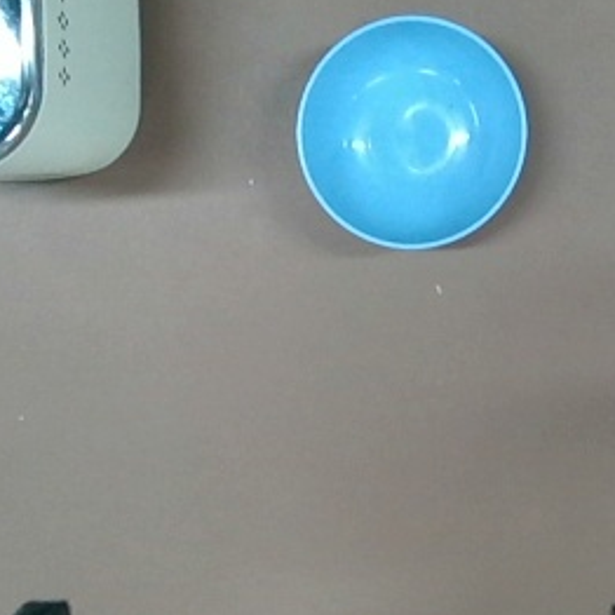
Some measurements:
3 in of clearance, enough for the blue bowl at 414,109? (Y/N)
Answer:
N.
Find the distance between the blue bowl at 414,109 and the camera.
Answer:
22.2 in.
